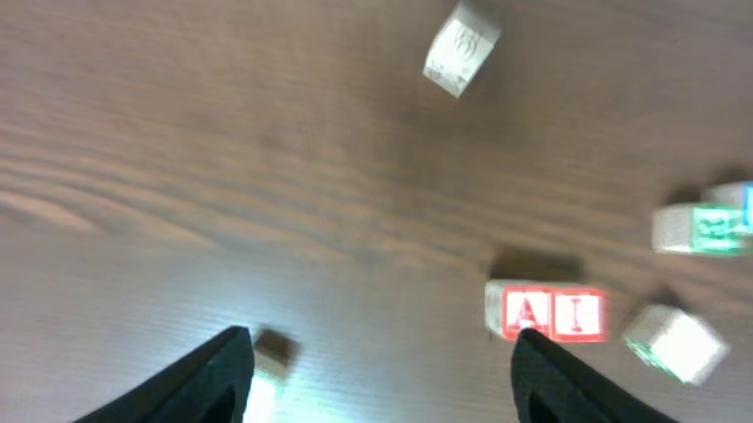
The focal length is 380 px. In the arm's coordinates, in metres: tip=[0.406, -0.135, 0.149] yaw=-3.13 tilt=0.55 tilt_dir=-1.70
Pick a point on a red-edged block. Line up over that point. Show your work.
Red-edged block: at (579, 303)
Spot straight below the gripper: (356, 284)
Offset right in the picture ≈ 0.130 m
Offset up in the picture ≈ -0.008 m
Picture right, in the arm's axes = (cos(yaw), sin(yaw)) = (cos(-3.13), sin(-3.13)) = (-1.000, -0.012)
Picture up, in the arm's axes = (-sin(yaw), cos(yaw)) = (0.012, -1.000)
Move = offset right × picture right + offset up × picture up = 0.130 × (-1.000, -0.012) + (-0.008) × (0.012, -1.000) = (-0.130, 0.006) m
New position = tip + move = (0.406, -0.135) + (-0.130, 0.006) = (0.276, -0.129) m
Distance to move = √((-0.130)² + 0.006²) = 0.130 m
Lined up already (within 0.02 m)? 0.130 ≥ 0.02, so no
